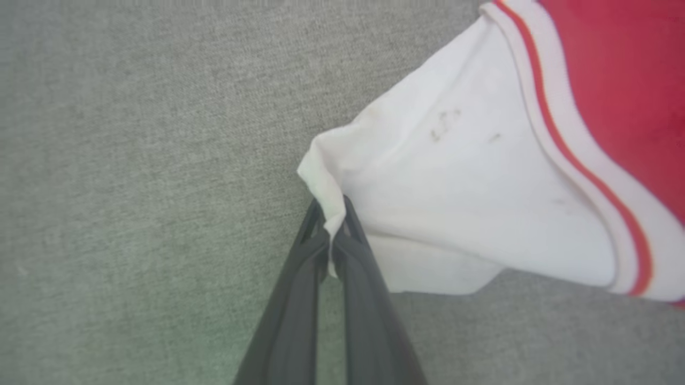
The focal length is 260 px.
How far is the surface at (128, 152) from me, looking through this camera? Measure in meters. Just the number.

0.11

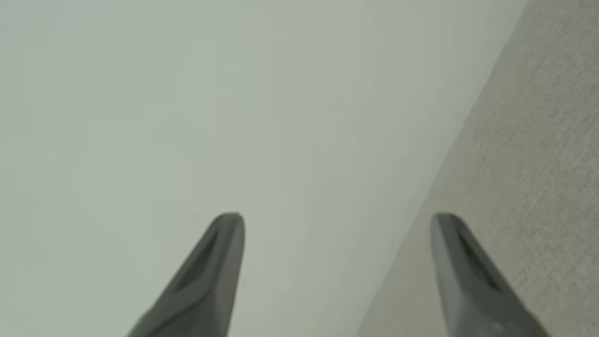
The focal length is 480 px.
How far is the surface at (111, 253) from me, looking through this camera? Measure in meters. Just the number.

0.78

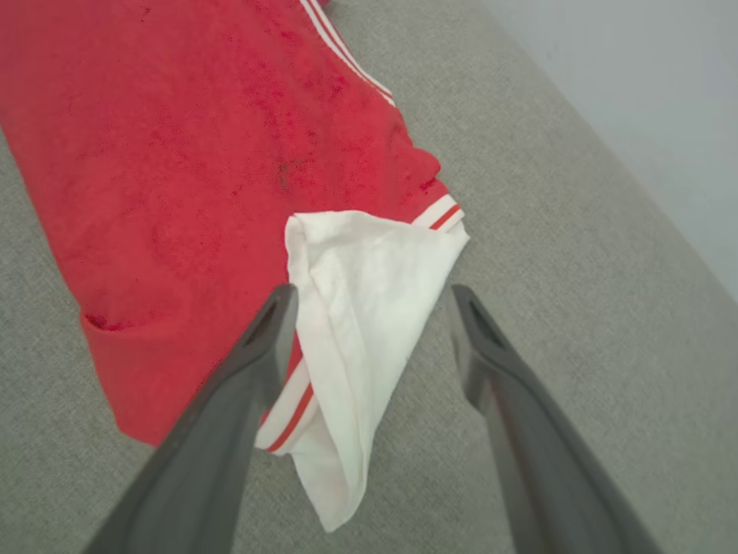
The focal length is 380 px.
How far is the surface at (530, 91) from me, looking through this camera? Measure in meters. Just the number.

0.30

